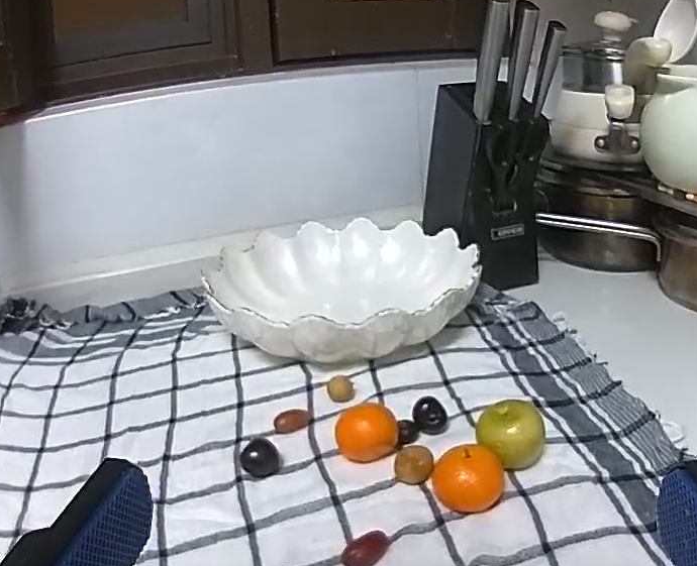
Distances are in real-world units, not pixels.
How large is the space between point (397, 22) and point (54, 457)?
69.4cm

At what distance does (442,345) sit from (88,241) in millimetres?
453

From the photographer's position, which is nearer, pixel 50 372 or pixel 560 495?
pixel 560 495

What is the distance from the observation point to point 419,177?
0.836 metres

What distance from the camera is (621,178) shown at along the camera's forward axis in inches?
25.58

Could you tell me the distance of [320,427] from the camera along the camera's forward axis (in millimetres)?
485

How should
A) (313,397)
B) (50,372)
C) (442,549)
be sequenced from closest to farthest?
(442,549)
(313,397)
(50,372)

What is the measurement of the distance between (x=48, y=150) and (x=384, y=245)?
1.396 ft

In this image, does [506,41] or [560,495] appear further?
[506,41]

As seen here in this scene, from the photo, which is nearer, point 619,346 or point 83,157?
point 619,346

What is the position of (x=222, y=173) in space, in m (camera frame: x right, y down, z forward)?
(-0.157, -0.136, 0.755)

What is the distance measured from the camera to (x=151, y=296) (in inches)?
29.77

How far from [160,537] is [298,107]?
54.5 cm

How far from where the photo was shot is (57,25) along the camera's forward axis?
2.491 feet

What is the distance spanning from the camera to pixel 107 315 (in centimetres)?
70.3

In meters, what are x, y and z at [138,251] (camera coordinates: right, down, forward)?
(-0.266, -0.039, 0.758)

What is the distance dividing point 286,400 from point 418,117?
1.479 feet

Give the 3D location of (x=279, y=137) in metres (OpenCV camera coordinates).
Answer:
(-0.088, -0.181, 0.762)

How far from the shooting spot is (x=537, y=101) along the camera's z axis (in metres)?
0.618

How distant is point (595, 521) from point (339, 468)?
0.594 feet

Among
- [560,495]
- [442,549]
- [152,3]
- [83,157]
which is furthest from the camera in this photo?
[152,3]

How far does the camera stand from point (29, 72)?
2.170 feet

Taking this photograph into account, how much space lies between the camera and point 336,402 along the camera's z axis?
1.692 feet
